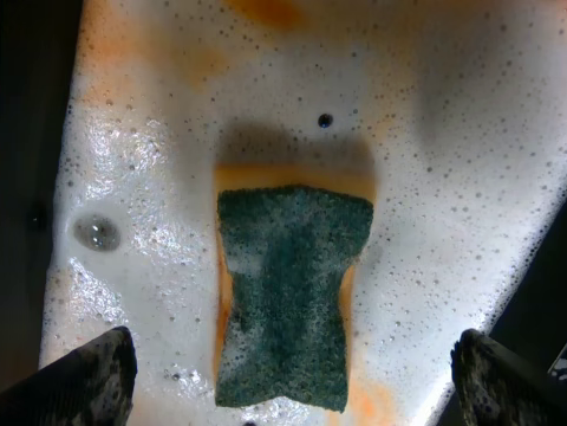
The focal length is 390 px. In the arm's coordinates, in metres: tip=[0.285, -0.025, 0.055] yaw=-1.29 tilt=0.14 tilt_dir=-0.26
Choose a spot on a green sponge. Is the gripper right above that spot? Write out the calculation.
Green sponge: at (292, 295)
Where the gripper would land: (284, 276)
Offset right in the picture ~ 0.003 m
Offset up in the picture ~ -0.007 m
Picture right, in the arm's axes = (cos(yaw), sin(yaw)) = (cos(-1.29), sin(-1.29)) = (0.277, -0.961)
Picture up, in the arm's axes = (-sin(yaw), cos(yaw)) = (0.961, 0.277)
Move = offset right * picture right + offset up * picture up = 0.003 * (0.277, -0.961) + (-0.007) * (0.961, 0.277) = (-0.006, -0.005) m
New position = tip + move = (0.285, -0.025) + (-0.006, -0.005) = (0.279, -0.030) m
Length of the move = sqrt((-0.006)**2 + (-0.005)**2) = 0.008 m
Lined up (within 0.02 m)? 0.008 < 0.02, so yes
